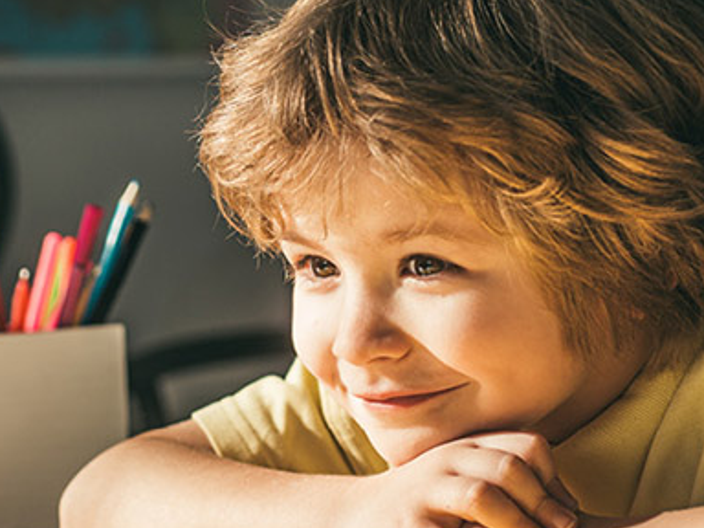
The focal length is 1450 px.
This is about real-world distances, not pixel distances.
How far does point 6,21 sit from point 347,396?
6.36ft

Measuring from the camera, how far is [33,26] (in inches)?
94.8

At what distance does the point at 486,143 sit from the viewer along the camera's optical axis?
0.52 meters

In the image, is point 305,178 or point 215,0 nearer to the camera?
point 305,178

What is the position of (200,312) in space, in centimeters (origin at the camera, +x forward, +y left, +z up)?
(262, 27, -9)

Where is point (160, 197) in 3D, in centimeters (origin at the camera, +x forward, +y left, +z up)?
(259, 34, 12)

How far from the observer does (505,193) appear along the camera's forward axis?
20.8 inches

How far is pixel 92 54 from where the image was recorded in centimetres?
245

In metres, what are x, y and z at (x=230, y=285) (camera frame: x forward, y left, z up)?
(2.66, 0.22, -0.04)

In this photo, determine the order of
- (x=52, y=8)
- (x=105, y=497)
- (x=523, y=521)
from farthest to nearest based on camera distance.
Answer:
(x=52, y=8), (x=105, y=497), (x=523, y=521)

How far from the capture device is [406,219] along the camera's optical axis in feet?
1.76

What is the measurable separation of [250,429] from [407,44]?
0.24m

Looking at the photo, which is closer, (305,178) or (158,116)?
(305,178)

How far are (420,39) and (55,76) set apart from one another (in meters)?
1.94

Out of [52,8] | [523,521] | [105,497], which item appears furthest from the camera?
[52,8]

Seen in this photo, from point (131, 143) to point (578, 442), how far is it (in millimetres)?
2010

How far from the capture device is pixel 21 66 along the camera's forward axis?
2.34 metres

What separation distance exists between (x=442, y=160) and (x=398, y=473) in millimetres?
118

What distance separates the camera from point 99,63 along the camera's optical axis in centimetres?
242

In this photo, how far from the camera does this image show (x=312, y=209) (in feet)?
1.84

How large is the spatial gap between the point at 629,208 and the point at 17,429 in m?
0.35

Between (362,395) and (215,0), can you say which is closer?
(362,395)

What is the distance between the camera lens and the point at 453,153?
1.73ft
